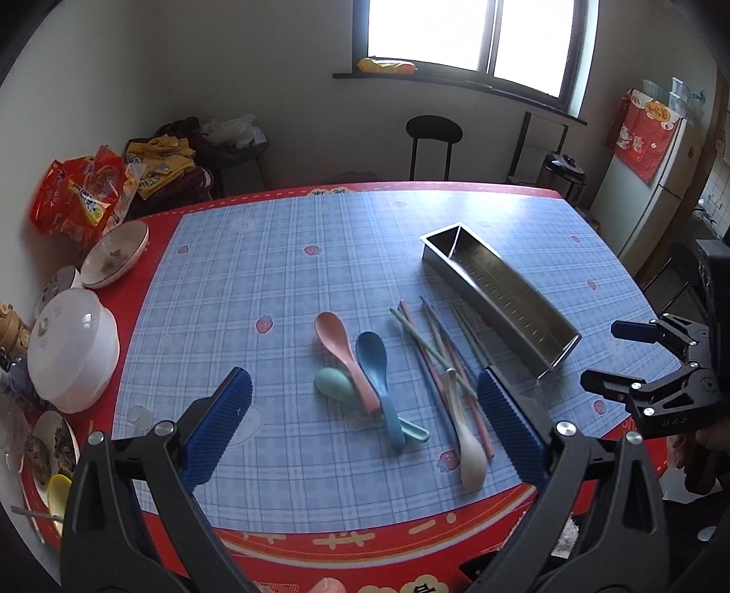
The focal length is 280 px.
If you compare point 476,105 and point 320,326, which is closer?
point 320,326

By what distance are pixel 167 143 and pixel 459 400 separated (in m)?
1.089

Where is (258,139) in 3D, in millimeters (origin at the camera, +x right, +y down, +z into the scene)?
(-406, -572, 897)

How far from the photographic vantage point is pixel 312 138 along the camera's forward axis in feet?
3.731

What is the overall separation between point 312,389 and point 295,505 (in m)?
0.143

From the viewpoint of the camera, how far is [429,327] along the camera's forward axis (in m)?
0.388

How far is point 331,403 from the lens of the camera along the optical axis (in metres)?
0.312

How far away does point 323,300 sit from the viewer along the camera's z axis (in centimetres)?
40.9

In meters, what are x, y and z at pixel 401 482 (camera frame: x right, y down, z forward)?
(0.038, 0.205, 0.253)

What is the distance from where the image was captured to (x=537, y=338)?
1.231 feet

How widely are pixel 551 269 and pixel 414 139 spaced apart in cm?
89.9

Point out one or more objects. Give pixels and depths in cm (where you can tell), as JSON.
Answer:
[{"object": "blue spoon", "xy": [377, 365], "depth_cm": 34.7}, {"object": "long empty steel utensil tray", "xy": [543, 315], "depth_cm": 38.7}, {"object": "empty bowl", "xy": [117, 256]}, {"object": "white lidded bowl", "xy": [73, 347]}, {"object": "stool", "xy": [434, 128], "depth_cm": 105.1}, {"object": "beige spoon", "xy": [470, 452], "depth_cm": 27.4}]

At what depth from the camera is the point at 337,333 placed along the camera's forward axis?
1.219ft

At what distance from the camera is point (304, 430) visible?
0.288 metres

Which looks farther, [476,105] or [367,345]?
[476,105]

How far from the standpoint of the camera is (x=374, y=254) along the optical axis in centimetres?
47.8

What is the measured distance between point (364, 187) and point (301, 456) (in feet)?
1.844

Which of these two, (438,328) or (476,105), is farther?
(476,105)
